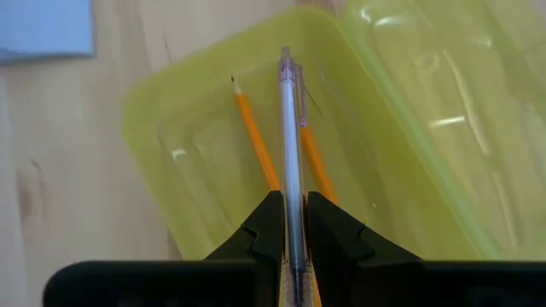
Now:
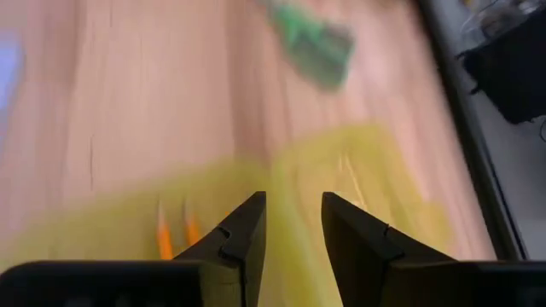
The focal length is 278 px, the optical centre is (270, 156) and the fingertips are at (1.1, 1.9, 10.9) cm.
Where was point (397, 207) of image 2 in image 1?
[513, 53]
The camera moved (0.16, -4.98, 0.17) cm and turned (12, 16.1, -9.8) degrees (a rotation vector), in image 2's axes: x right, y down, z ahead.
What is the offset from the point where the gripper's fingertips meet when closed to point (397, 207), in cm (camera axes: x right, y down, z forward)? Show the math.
Match in image 1: (513, 53)
Lens distortion: small
Without the rotation = (513, 53) rotated by (-12, -16.1, 9.8) degrees = (401, 155)
Disparity in y = 155 − 207 = -52 px
Pixels from centre = 155 − 156 = -1 px
Depth = (focal length × move down − pixels from centre × move ahead) ÷ disparity = (278 × (-4.98) − (-1) × 0.17) ÷ (-52) = (-1384.44 − (-0.17)) ÷ (-52) = -1384.27 ÷ (-52) = 26.6 cm
Right of the camera = (x − centre x) × depth ÷ focal length = (397 − 270) × 26.6 ÷ 278 = 12.2 cm
Down from the camera = (y − centre y) × depth ÷ focal length = (207 − 156) × 26.6 ÷ 278 = 4.9 cm
From the fingertips = (right, down, depth) − fingertips = (12.2, 4.9, 26.6) − (1.1, 1.9, 10.9) = (11.1, 3.0, 15.7) cm
If I closed now, would that point be between the fingertips? no
